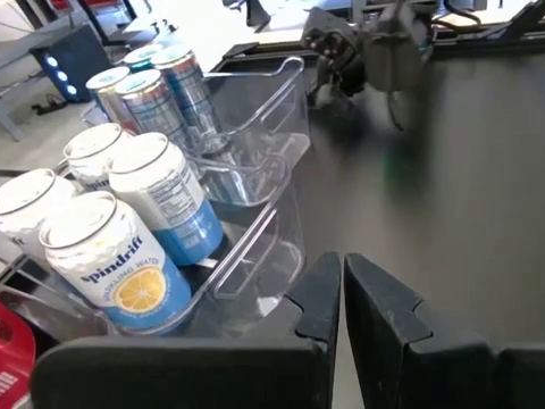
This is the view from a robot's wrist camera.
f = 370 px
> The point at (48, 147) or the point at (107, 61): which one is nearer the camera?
the point at (48, 147)
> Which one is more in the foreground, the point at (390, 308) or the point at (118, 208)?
the point at (390, 308)
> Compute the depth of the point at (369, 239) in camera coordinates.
approx. 34.6 cm
